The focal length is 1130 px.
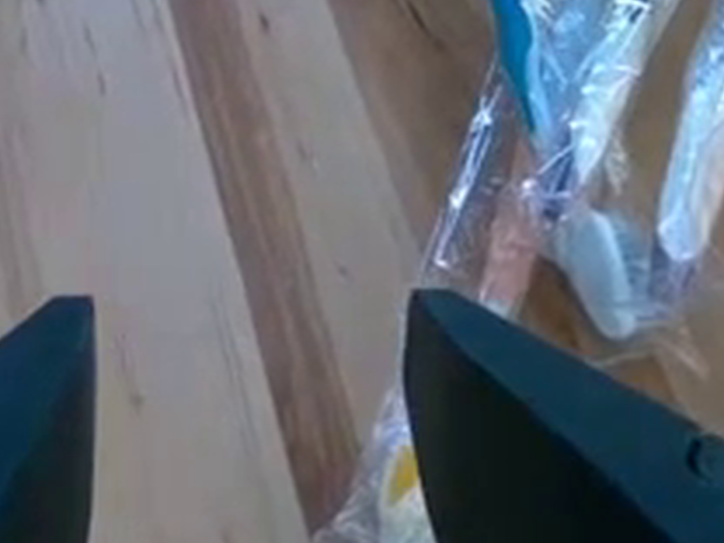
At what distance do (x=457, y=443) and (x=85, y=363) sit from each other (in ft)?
0.101

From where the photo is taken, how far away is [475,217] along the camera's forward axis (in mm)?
287

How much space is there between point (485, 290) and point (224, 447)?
0.232ft

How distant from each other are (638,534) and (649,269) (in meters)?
0.206

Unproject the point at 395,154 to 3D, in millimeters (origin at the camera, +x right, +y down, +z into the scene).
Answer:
(8, -30, 296)

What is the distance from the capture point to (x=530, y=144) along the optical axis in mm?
289

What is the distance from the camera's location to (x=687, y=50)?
1.027ft

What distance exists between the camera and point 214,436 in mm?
258

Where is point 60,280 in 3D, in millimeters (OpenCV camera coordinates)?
(-74, 2, 271)

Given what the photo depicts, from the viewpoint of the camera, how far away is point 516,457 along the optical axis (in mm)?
85

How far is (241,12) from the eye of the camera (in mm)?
314

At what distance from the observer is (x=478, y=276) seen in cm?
27.8

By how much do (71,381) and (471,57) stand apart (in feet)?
0.792

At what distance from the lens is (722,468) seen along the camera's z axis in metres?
0.075

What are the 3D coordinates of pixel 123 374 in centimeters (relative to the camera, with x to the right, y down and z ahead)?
(-5.6, 2.4, 26.2)

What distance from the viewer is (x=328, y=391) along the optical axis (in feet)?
0.869
